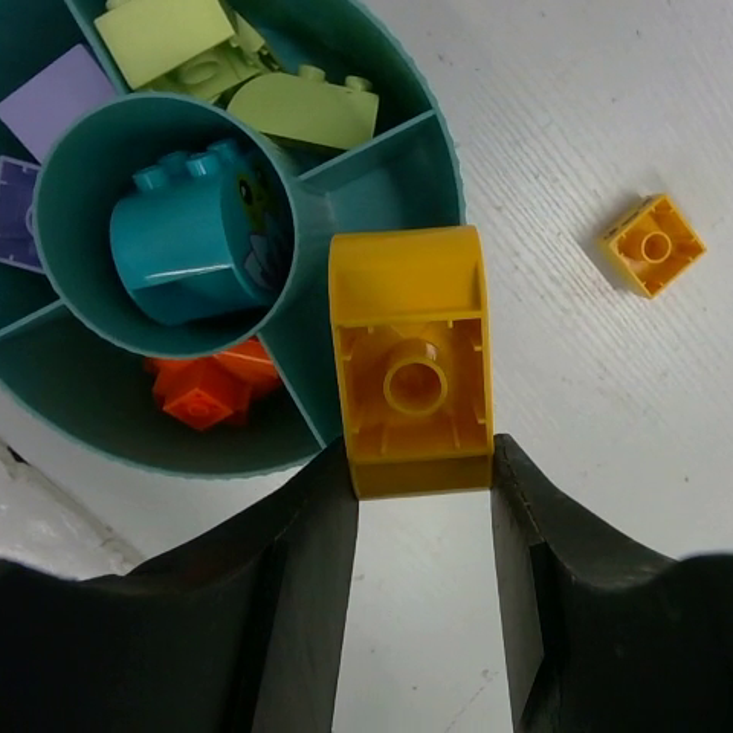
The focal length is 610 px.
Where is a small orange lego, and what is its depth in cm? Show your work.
Position in the image: (652, 243)
Opposite edges: (619, 272), (684, 219)
Size in pixels = sqrt((684 - 619)^2 + (272 - 219)^2) = 84 px
Physical size ≈ 3.4 cm
Distance from the camera = focal length * physical size / size in pixels = 610 * 3.4 / 84 = 24.7 cm
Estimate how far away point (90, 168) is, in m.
0.148
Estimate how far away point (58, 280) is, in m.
0.142
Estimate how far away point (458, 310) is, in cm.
12.1
